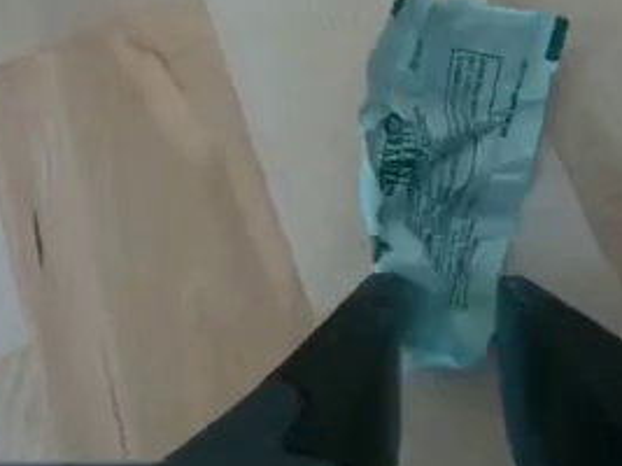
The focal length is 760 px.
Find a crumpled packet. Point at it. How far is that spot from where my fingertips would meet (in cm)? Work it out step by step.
Where the fingertips would meet: pixel (451, 309), depth ≈ 11.0 cm
Crumpled packet: pixel (443, 311), depth ≈ 10.3 cm
Forward = object depth - fingertip depth = 10.3 - 11.0 = -0.7 cm
Right of the fingertips ≈ -0.2 cm
Down from the fingertips ≈ -0.1 cm
Distance = √(forward² + right² + down²) = √((-0.7)² + (-0.2)² + (-0.1)²) = 0.7 cm
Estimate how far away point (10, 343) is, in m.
0.12
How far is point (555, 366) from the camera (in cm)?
7.7
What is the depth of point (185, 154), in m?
0.12
